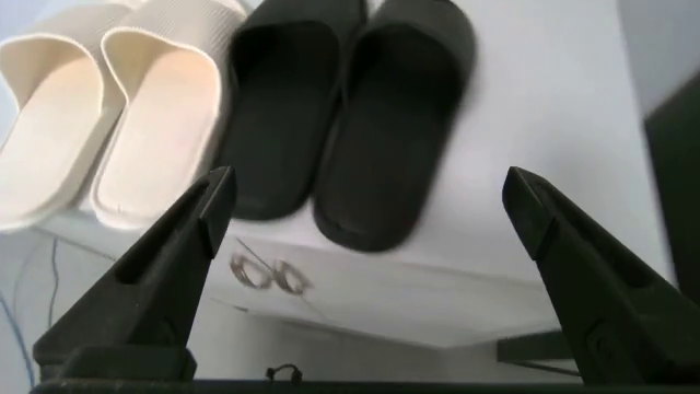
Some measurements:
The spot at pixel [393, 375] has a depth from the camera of 86.7 cm.
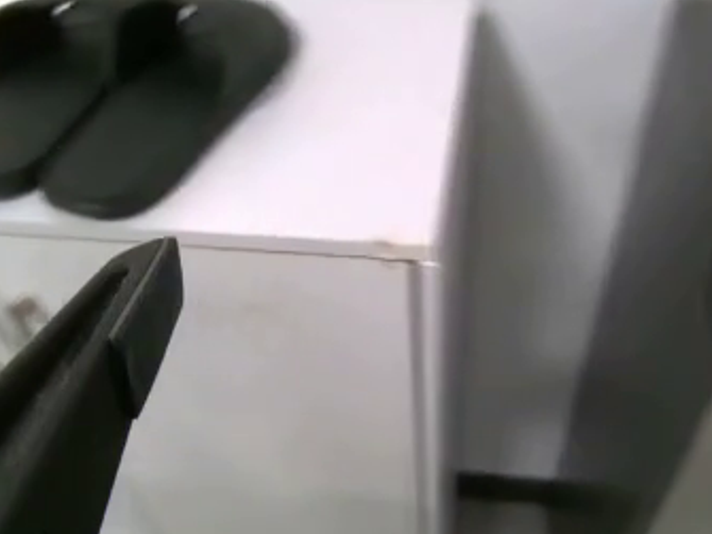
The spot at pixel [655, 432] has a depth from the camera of 45.6 cm.
